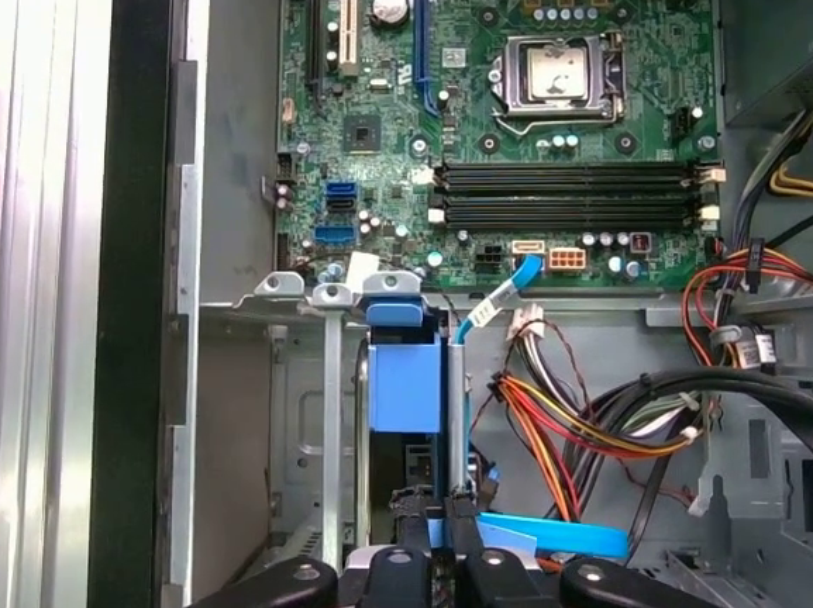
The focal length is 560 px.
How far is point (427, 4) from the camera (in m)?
0.321
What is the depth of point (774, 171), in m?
0.286
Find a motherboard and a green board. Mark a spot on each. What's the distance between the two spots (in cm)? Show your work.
Motherboard: pixel (483, 114), depth: about 31.7 cm
Green board: pixel (669, 44), depth: about 31.2 cm
Offset in the image plane: about 11.2 cm
Depth offset = 31.7 - 31.2 = 0.5 cm
Distance = sqrt(offset in the image plane^2 + depth offset^2) = sqrt(11.2^2 + 0.5^2) = 11.2 cm
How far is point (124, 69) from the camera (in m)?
0.164
